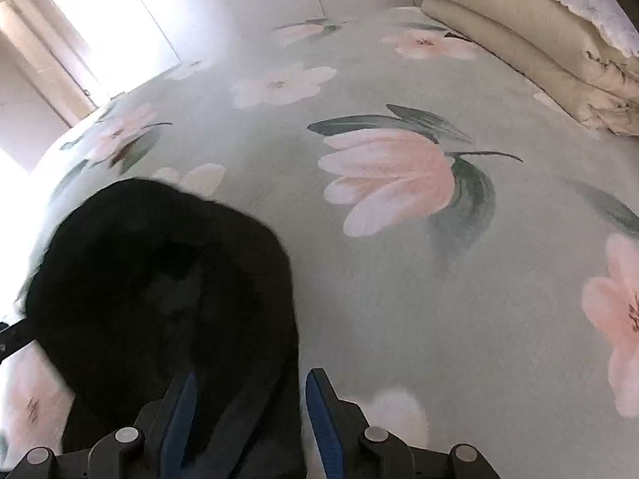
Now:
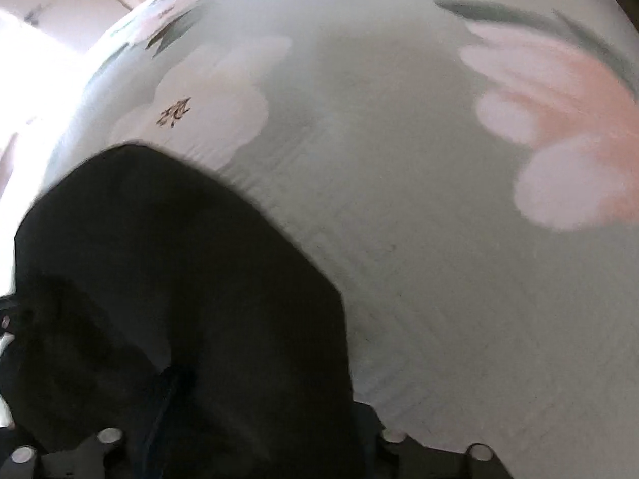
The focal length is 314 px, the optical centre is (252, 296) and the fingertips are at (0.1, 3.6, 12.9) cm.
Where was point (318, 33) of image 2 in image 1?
[235, 160]
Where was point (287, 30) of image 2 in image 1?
[216, 158]
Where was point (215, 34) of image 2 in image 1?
[169, 159]
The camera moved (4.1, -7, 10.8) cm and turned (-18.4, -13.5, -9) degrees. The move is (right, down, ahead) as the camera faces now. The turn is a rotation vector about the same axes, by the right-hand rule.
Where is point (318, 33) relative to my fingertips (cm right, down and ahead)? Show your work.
In image 1: (235, 160)
Lens distortion: too large to triangulate
Depth by eye ≈ 14.2 cm
Right of the camera ≈ 4.1 cm
Down from the camera ≈ -16.5 cm
From the fingertips = (right, down, depth) - fingertips = (4.1, -16.5, 14.2) - (0.1, 3.6, 12.9) = (4.0, -20.1, 1.3) cm
Would the fingertips close on that exact spot? no
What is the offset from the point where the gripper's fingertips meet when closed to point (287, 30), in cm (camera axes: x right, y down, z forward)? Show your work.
In image 1: (216, 158)
Lens distortion: too large to triangulate
Depth by eye ≈ 15.6 cm
Right of the camera ≈ 2.4 cm
Down from the camera ≈ -18.2 cm
From the fingertips = (right, down, depth) - fingertips = (2.4, -18.2, 15.6) - (0.1, 3.6, 12.9) = (2.3, -21.8, 2.7) cm
Would the fingertips close on that exact spot? no
